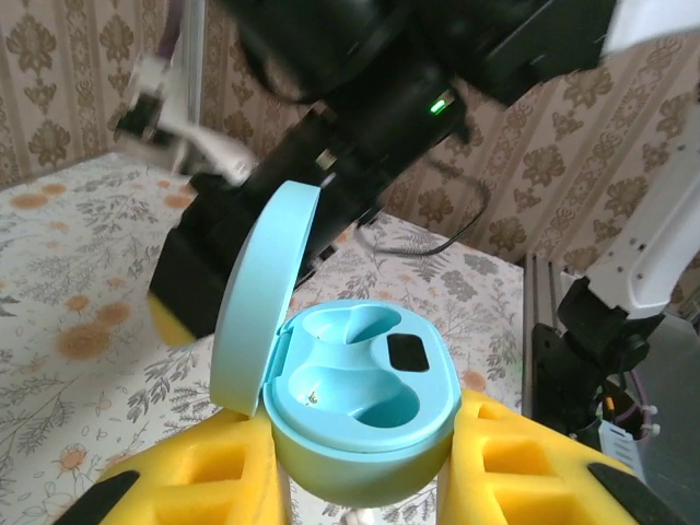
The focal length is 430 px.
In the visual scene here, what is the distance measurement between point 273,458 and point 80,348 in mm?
414

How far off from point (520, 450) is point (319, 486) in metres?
0.034

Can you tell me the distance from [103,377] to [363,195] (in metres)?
0.319

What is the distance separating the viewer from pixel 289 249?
66 mm

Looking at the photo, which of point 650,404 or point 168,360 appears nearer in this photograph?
point 168,360

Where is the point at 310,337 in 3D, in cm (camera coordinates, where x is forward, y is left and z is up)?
(10.0, 1.0, -1.7)

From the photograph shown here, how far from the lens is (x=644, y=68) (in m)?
0.596

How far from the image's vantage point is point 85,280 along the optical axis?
0.467m

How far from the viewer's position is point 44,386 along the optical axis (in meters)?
0.360

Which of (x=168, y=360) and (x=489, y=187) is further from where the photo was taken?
(x=489, y=187)

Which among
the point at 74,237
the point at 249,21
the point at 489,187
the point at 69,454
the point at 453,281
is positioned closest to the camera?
the point at 249,21

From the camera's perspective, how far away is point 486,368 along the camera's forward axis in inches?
20.19

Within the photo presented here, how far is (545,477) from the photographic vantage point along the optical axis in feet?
0.196

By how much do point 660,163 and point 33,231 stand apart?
87.2cm

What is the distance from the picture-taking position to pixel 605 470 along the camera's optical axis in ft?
0.198

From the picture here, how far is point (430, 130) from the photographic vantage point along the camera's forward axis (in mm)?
201

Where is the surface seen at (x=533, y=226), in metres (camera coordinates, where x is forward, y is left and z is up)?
(0.752, -0.318, 0.064)
